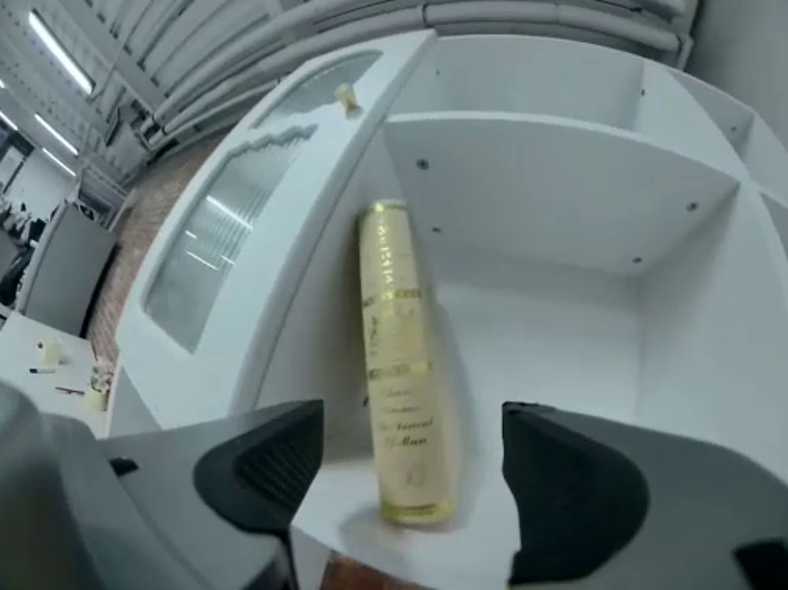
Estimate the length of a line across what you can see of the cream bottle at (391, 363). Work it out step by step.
Actual size ≈ 4.3 cm
Edge pixels: (365, 366), (433, 359)
Size in the image = √((433 - 365)² + (366 - 359)²) = 68 px
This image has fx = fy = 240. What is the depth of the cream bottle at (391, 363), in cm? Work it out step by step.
Depth = focal length × actual size / size in the image = 240 × 4.3 / 68 = 15.2 cm
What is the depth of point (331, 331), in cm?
18.8
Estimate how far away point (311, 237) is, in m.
0.158
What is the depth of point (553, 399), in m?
0.284
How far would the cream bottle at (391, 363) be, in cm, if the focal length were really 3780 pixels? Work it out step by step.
Depth = focal length × actual size / size in the image = 3780 × 4.3 / 68 = 239.0 cm
